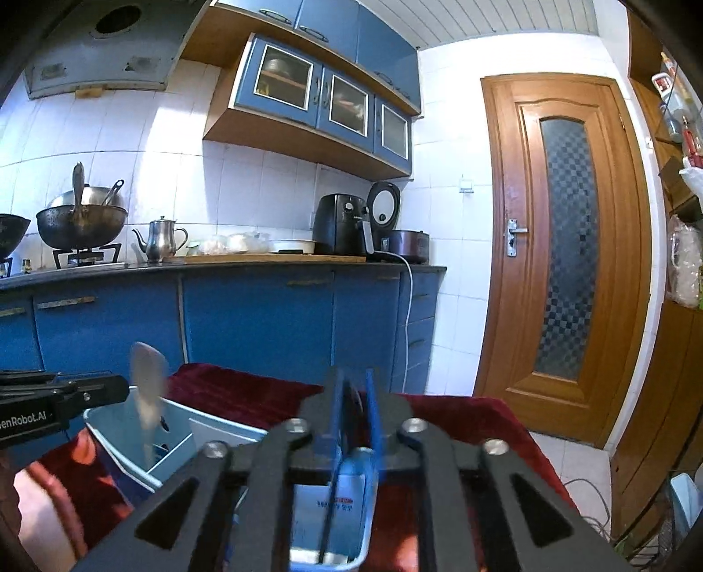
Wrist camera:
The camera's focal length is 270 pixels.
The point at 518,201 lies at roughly 104.5 centimetres from the camera.
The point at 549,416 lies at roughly 99.3 centimetres from the camera.
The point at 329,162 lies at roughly 127.4 centimetres from the camera.
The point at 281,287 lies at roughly 70.5 centimetres from the camera.
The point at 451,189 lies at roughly 129.7 centimetres from the camera.
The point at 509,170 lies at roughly 103.9 centimetres from the camera.
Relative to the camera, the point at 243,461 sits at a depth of 6.2 centimetres.
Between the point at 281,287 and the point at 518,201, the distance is 113.4 centimetres.
